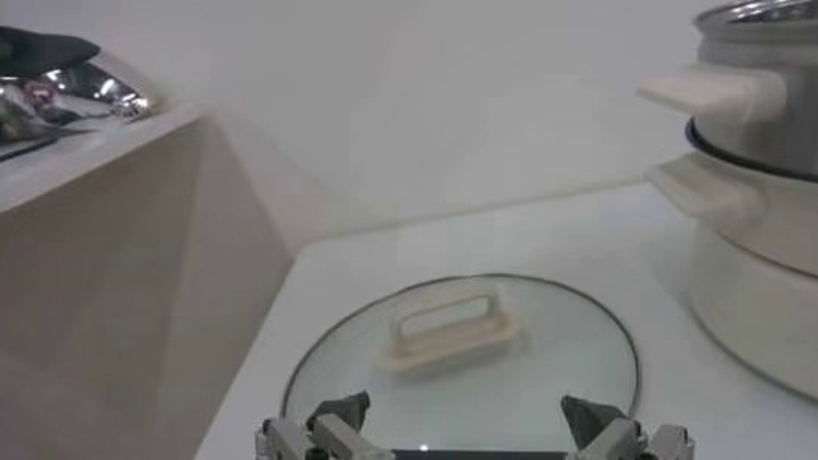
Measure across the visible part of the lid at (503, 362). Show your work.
Actual size ≈ 28.4 cm
Endpoints: (301, 362), (638, 362)
Size in pixels = 638 - 301 = 337 px
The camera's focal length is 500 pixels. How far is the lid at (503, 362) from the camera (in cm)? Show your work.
Depth = focal length · actual size / size in pixels = 500 · 28.4 / 337 = 42.1 cm
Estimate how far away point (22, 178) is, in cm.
35.0
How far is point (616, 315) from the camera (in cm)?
42.9
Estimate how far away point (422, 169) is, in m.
0.650
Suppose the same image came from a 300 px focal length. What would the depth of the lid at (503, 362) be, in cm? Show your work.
Depth = focal length · actual size / size in pixels = 300 · 28.4 / 337 = 25.3 cm
